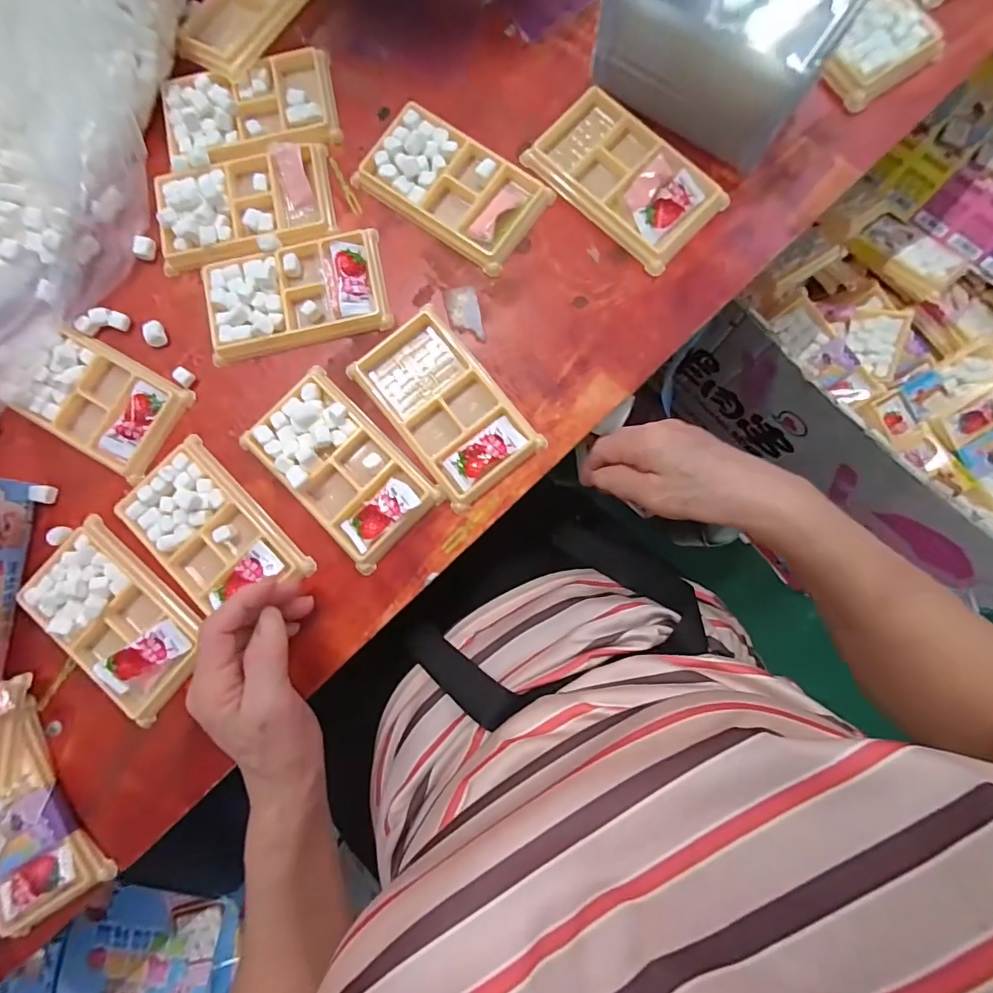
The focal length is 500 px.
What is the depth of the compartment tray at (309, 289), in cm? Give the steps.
Endpoints: (207, 315), (383, 277)
Physical size ≈ 13.4 cm
Apparent size = √((383 - 207)² + (315 - 277)²) = 180 px
Depth = focal length · physical size / apparent size = 500 · 13.4 / 180 = 37.2 cm
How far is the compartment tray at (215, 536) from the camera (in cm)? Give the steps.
Endpoints: (182, 441), (308, 576)
Physical size ≈ 13.2 cm
Apparent size = √((308 - 182)² + (576 - 441)²) = 185 px
Depth = focal length · physical size / apparent size = 500 · 13.2 / 185 = 35.7 cm
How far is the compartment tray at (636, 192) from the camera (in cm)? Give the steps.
Endpoints: (557, 118), (693, 236)
Physical size ≈ 13.3 cm
Apparent size = √((693 - 557)² + (236 - 118)²) = 180 px
Depth = focal length · physical size / apparent size = 500 · 13.3 / 180 = 36.9 cm
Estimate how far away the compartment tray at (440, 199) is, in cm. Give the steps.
Endpoints: (379, 137), (526, 235)
Physical size ≈ 13.3 cm
Apparent size = √((526 - 379)² + (235 - 137)²) = 177 px
Depth = focal length · physical size / apparent size = 500 · 13.3 / 177 = 37.6 cm
